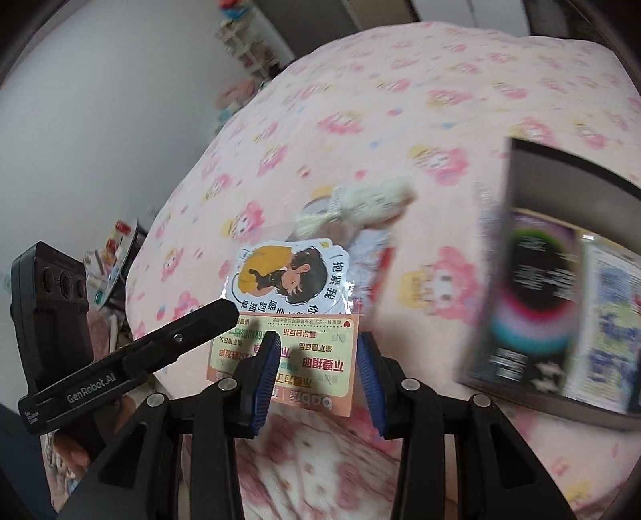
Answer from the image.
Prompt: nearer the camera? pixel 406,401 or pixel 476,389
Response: Pixel 406,401

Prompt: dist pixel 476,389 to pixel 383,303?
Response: 13.8 centimetres

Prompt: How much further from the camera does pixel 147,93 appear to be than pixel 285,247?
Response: 100.7 centimetres

